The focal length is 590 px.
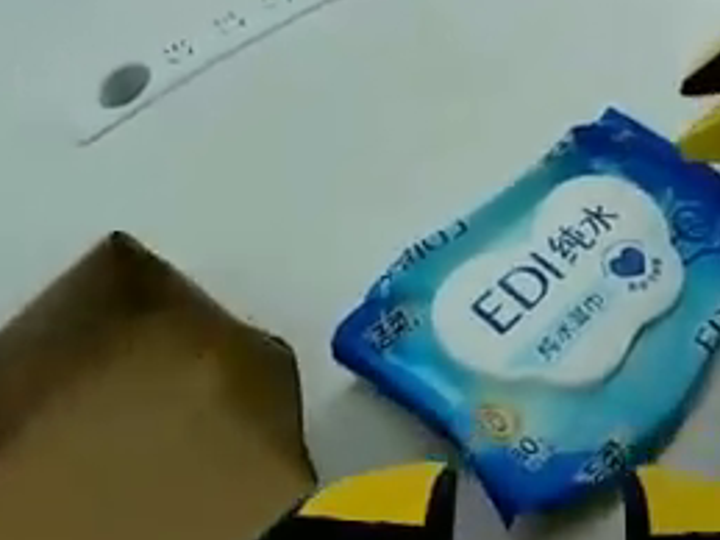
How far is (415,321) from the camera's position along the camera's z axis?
22.4 centimetres

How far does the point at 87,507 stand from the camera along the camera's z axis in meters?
0.229

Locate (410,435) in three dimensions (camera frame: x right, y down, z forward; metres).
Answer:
(0.018, 0.068, 0.236)

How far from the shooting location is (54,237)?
0.312 m

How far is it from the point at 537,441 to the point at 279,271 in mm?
148

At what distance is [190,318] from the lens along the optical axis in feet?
0.817

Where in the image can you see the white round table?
[321,73]

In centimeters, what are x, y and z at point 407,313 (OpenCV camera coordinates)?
(1.8, 1.7, 22.6)

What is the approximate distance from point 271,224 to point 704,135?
0.208 meters

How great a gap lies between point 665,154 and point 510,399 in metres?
0.136

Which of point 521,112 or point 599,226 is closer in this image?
point 599,226

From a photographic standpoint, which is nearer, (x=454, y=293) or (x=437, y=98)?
(x=454, y=293)

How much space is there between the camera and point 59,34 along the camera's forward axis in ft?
1.385

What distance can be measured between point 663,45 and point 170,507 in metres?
0.403

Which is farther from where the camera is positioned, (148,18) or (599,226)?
(148,18)

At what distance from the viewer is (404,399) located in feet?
0.668

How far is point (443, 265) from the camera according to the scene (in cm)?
23.2

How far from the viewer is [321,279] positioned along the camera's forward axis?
279 mm

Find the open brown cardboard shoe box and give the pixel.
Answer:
(43,491)
